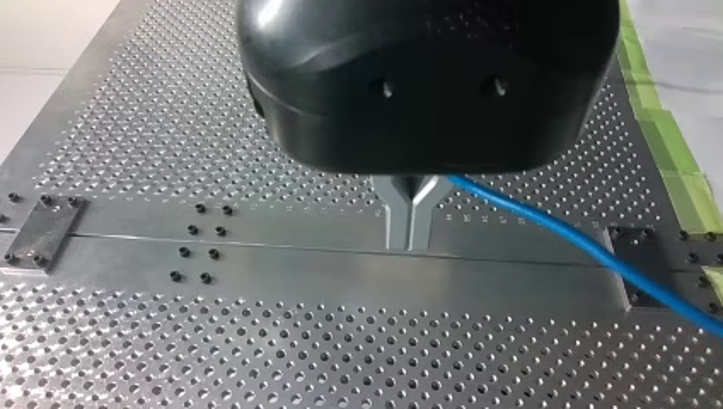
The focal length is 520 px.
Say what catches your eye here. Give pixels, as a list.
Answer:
- cable [589,251]

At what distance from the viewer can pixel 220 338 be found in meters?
0.478

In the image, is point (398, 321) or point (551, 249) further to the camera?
point (551, 249)

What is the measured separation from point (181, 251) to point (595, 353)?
0.416m

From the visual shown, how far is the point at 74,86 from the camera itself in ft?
2.347

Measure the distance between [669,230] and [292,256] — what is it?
0.408m

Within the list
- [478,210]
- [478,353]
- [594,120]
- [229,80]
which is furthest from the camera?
[229,80]

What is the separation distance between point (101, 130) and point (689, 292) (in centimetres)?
69.7

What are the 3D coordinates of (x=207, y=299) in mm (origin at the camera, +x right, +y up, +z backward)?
(-156, -76, -505)

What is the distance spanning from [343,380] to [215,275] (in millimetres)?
170

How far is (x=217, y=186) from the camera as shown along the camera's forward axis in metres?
0.599

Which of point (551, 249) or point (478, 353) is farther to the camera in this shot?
point (551, 249)

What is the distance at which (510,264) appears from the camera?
53.6 cm

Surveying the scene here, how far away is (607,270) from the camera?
1.748 ft

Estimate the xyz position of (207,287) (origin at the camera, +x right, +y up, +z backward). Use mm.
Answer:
(-159, -66, -514)

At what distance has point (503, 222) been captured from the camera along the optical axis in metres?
0.571

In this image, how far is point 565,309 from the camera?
1.650 ft

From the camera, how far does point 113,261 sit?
53.1 cm
